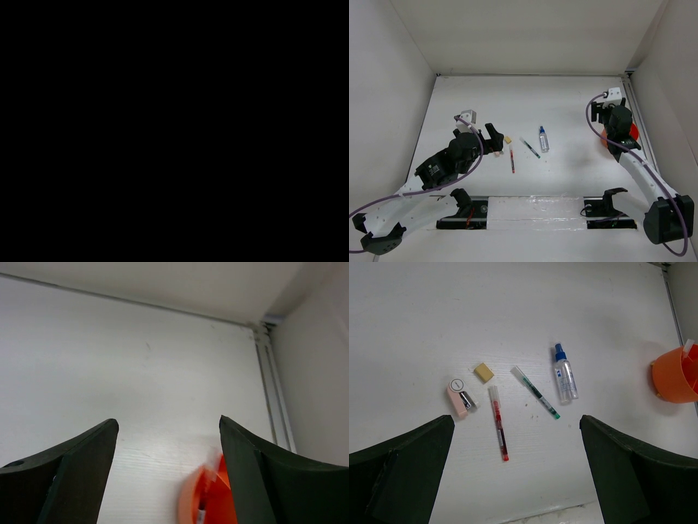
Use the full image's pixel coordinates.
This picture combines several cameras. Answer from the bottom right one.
Please estimate how far the tan eraser at pixel (483, 372) lies from the orange cup at pixel (674, 375).
(A) 0.100 m (B) 0.459 m (C) 0.215 m
(B) 0.459 m
How wide is the tan eraser at pixel (483, 372) where the fingers would close on it?
(A) 0.063 m (B) 0.033 m
(B) 0.033 m
Which is farther out, the red pen at pixel (498, 430) or the orange cup at pixel (674, 375)?
(A) the red pen (B) the orange cup
(B) the orange cup
